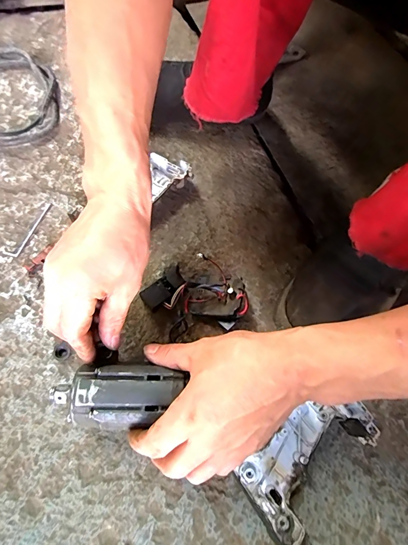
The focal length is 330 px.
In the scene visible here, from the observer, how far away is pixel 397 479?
13.17 inches

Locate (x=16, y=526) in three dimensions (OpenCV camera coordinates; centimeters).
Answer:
(-16.7, 22.6, 29.5)

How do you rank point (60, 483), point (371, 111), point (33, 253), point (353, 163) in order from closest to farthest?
point (60, 483)
point (33, 253)
point (353, 163)
point (371, 111)

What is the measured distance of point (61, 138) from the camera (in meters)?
0.50

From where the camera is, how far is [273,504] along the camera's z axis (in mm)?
304

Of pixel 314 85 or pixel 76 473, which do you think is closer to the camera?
pixel 76 473

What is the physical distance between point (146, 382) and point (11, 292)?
21.8 cm

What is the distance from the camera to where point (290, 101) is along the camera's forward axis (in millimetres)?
583

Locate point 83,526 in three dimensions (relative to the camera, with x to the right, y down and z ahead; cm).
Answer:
(-10.9, 22.9, 29.8)

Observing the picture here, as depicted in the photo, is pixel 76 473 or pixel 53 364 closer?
pixel 76 473

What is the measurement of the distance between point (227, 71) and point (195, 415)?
31.8 cm

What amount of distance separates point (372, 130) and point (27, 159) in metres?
0.56

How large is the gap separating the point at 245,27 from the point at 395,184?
0.19 m

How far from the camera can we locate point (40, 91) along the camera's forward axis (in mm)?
542

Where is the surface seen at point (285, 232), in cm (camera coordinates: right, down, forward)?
(11.5, -5.6, 46.8)

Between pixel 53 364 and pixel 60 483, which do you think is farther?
pixel 53 364

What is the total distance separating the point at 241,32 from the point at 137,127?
13.2cm

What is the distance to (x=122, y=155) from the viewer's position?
27.5cm

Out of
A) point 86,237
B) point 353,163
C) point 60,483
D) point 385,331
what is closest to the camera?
point 385,331

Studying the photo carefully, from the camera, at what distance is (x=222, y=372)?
0.24 metres

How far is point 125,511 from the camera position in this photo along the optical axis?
306 mm

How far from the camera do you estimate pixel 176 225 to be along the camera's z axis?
17.52 inches

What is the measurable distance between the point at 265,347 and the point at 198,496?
17.7 cm
